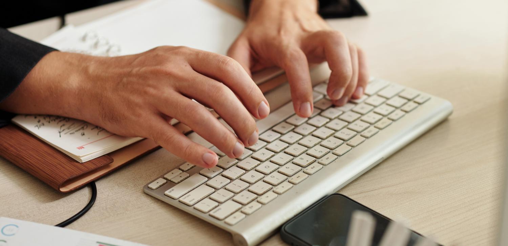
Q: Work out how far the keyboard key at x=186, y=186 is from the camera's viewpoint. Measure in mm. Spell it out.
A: six hundred sixty-nine millimetres
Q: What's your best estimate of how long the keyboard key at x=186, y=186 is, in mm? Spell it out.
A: forty millimetres
